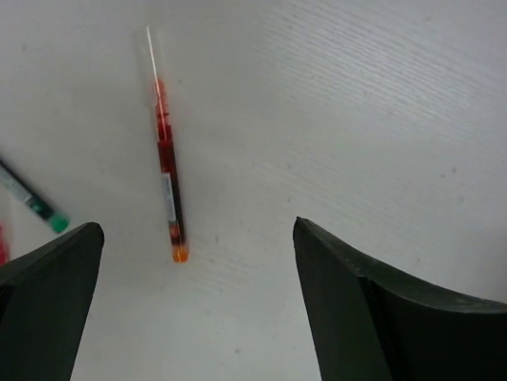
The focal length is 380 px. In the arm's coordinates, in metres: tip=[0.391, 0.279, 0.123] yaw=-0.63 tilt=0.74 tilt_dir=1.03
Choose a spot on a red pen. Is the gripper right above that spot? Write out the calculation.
Red pen: pixel (163, 123)
Going straight down, the gripper lands at: (214, 193)
Error right in the image ≈ -0.028 m
Error up in the image ≈ 0.042 m
Image right, in the arm's axes = (cos(yaw), sin(yaw)) = (cos(-0.63), sin(-0.63)) = (0.808, -0.589)
Image up, in the arm's axes = (-sin(yaw), cos(yaw)) = (0.589, 0.808)
Move = error right · image right + error up · image up = -0.028 · (0.808, -0.589) + 0.042 · (0.589, 0.808) = (0.002, 0.050) m
Goal = tip + move = (0.391, 0.279) + (0.002, 0.050) = (0.393, 0.329) m
Length of the move = √(0.002² + 0.050²) = 0.050 m
Lined up (within 0.02 m)? 0.050 ≥ 0.02, so no
